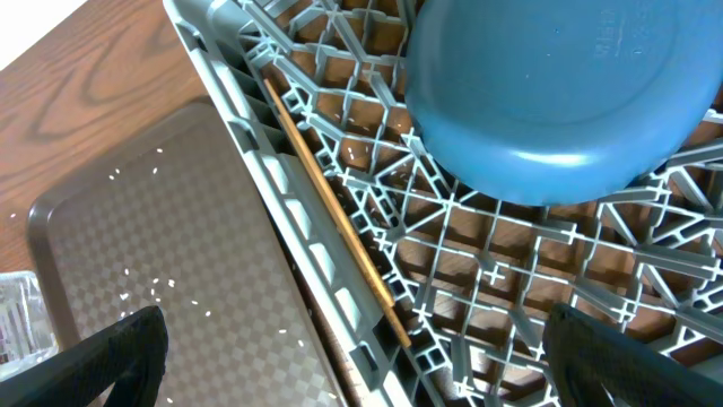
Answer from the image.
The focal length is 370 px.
1. In this picture, how far from the camera is the spot at pixel (x=144, y=93), in m?
0.414 m
2. Where along the depth axis is the spot at pixel (x=388, y=243), counting from the camera, in m?
0.324 m
3. If you stretched a string from the spot at pixel (x=662, y=315) straight to the spot at pixel (x=425, y=107), how long would it be, in m?
0.249 m
4. Say the depth of the spot at pixel (x=290, y=84). Report lengths in m.
0.350 m
5. Report the depth value at the spot at pixel (x=662, y=315). Report lengths in m.
0.285 m
